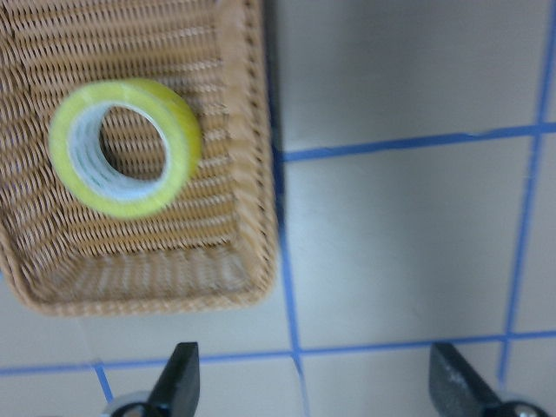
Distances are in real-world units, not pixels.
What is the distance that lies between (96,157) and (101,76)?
0.252 ft

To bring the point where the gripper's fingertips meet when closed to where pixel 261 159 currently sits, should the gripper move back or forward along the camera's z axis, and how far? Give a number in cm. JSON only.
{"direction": "forward", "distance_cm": 18.2}

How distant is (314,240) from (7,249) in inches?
11.82

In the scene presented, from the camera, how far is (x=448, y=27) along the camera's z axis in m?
0.361

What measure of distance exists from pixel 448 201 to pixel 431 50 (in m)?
0.153

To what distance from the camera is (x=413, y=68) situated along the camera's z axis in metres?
0.376

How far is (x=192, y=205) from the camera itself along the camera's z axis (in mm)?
420

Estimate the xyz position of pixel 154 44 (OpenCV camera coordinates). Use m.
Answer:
(-0.117, -0.150, 0.369)

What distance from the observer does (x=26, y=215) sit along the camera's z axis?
390 mm

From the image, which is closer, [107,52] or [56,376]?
[107,52]

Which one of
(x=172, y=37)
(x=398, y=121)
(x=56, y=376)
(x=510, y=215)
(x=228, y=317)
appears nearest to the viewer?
(x=172, y=37)

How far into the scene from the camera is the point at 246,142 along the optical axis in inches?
13.47

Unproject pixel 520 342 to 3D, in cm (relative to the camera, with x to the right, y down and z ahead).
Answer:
(28.7, 16.2, 48.0)

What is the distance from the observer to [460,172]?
409 millimetres

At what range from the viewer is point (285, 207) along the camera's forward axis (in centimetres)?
43.6

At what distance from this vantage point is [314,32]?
37.0cm

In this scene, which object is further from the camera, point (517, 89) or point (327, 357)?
point (327, 357)

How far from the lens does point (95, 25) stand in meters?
0.366

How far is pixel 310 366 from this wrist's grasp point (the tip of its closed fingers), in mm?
377

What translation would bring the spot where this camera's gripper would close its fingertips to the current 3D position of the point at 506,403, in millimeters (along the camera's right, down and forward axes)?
(49, -6, -53)

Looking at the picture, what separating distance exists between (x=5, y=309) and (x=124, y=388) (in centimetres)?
18.0

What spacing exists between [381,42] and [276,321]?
0.331m

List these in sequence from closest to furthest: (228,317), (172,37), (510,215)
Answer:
(172,37)
(510,215)
(228,317)

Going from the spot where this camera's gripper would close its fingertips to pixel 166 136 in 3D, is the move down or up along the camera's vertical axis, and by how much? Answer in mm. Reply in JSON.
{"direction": "up", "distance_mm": 120}

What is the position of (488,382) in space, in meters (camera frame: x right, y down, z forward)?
(0.261, 0.221, 0.504)

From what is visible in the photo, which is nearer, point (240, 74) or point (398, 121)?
point (240, 74)

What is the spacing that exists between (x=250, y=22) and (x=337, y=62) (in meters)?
0.101
